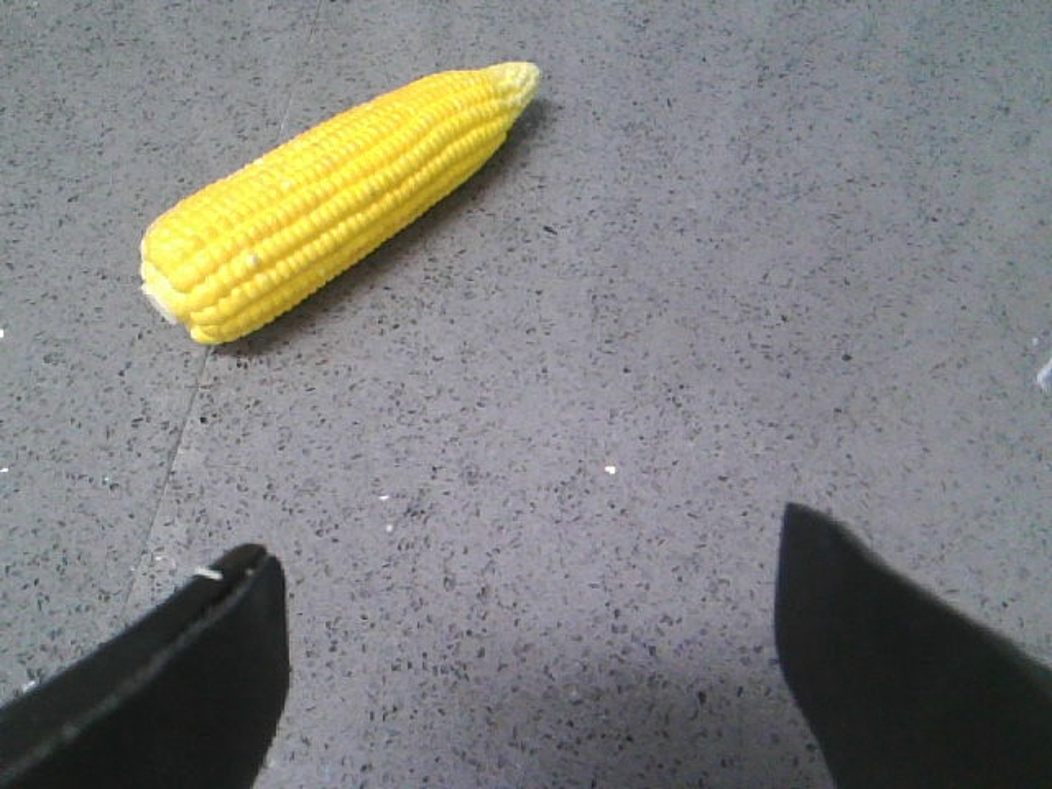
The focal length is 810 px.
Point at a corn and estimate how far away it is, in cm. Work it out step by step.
Location: (250, 245)
Edges: (312, 129), (377, 245)
Apparent span = √((377 - 312)² + (245 - 129)²) = 133 px
Physical span ≈ 4.7 cm
Distance from the camera = focal length × physical span / apparent span = 810 × 4.7 / 133 = 28.6 cm
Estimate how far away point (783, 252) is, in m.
0.33
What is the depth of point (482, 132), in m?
0.32
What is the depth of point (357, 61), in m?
0.39
